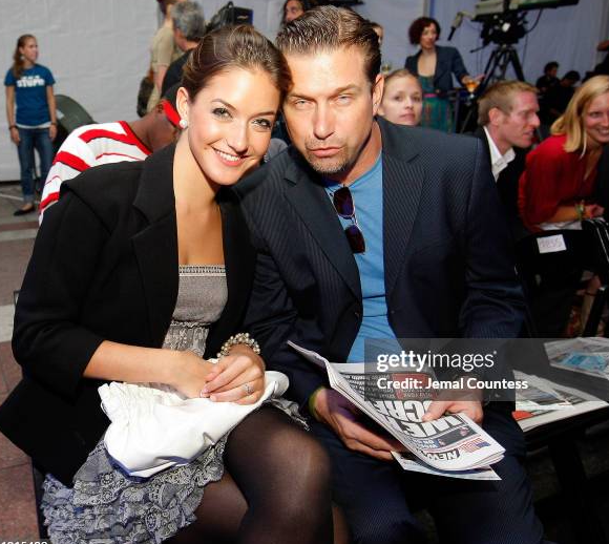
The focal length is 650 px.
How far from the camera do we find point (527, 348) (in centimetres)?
239

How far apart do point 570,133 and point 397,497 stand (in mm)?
2963

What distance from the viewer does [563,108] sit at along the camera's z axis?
10.3 m

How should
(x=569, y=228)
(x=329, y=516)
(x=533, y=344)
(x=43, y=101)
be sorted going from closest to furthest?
(x=329, y=516), (x=533, y=344), (x=569, y=228), (x=43, y=101)

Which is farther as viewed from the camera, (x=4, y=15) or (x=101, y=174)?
(x=4, y=15)

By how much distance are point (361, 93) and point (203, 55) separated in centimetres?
47

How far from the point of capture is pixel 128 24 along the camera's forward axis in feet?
25.7

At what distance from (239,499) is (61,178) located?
57.2 inches

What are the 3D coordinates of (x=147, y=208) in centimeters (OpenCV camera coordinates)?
(-40, -16, 163)

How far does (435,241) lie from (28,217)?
586 centimetres

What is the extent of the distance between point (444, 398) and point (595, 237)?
1.48m

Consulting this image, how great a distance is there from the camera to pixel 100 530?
1.46 m

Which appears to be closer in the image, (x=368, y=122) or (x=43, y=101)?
(x=368, y=122)

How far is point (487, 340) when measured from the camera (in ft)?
6.32

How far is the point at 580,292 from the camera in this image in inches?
165

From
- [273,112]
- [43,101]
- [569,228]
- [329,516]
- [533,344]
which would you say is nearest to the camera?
[329,516]

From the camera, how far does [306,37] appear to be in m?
1.80

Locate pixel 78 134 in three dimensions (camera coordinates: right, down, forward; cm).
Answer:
(-88, -53, 251)

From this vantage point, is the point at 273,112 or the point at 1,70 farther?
the point at 1,70

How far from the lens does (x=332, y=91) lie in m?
1.79

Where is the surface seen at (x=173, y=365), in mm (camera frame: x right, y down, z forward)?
(-313, 225, 1545)

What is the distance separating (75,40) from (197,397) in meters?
7.21

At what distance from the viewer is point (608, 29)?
11.8 m
